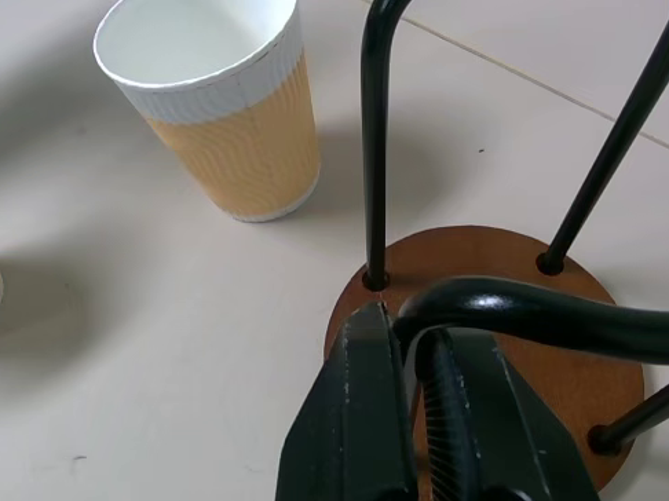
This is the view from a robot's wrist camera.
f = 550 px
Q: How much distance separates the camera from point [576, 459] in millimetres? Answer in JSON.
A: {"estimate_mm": 62}
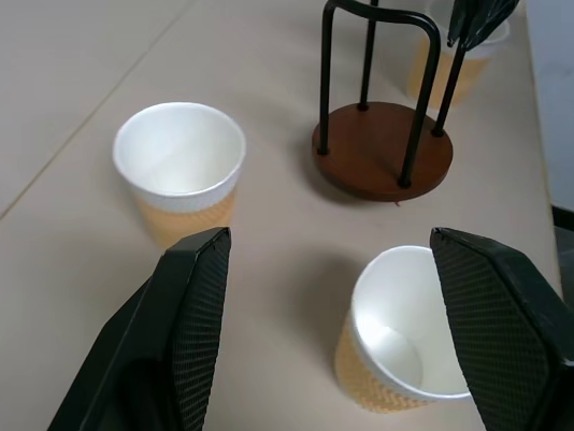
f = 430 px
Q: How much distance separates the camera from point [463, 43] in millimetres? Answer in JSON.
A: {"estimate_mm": 243}
